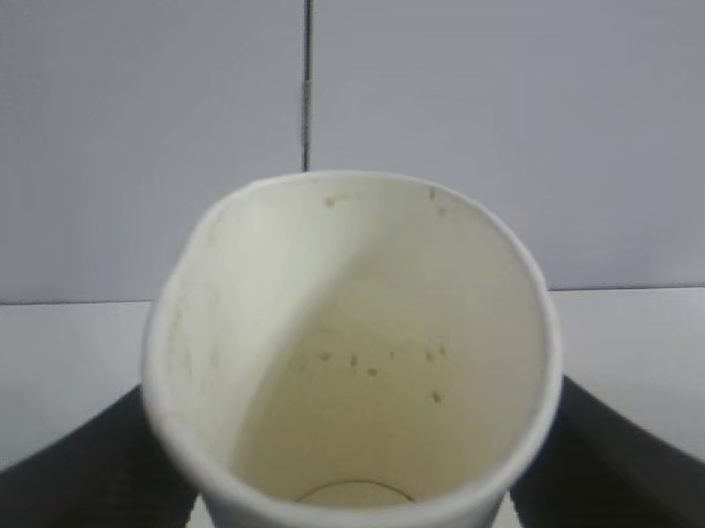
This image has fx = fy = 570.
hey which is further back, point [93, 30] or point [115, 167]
point [115, 167]
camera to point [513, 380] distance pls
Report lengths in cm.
approx. 10.7 centimeters
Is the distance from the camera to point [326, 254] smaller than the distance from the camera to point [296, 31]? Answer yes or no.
yes
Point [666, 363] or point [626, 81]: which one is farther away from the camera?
point [666, 363]
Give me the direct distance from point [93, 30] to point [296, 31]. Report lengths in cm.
approx. 11.8 centimeters
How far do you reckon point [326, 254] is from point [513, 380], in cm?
approx. 6.1 centimeters
